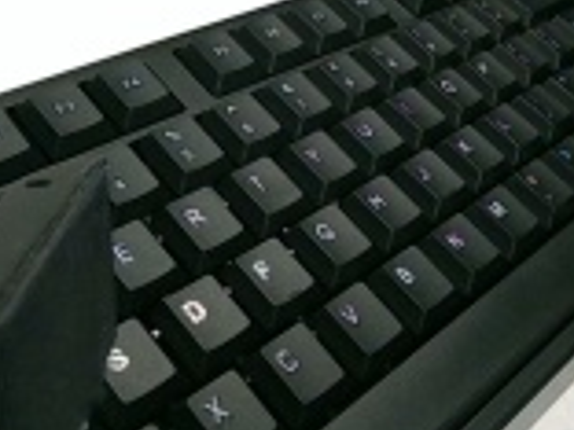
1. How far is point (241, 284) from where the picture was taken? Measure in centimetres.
17.1 centimetres.
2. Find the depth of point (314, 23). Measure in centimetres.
23.0 centimetres.
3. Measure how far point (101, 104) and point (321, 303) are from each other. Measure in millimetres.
72 millimetres.
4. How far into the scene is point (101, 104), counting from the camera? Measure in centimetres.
19.3 centimetres.
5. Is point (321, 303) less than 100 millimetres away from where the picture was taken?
Nope.
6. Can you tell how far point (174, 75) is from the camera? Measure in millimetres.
206 millimetres.
